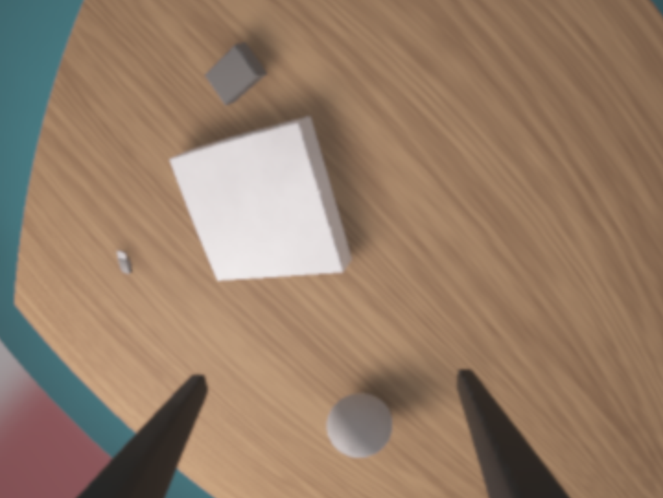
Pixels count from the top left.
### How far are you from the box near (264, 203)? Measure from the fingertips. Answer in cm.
23.9

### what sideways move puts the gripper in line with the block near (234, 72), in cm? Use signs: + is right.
-8.2

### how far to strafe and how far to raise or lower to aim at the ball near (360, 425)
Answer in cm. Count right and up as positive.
1.2, -19.8

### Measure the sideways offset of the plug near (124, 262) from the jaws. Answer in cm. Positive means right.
-26.2

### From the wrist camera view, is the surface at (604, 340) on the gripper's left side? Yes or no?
no

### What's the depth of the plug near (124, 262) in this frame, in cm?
45.5

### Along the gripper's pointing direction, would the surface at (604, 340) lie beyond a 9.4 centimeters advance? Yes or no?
yes

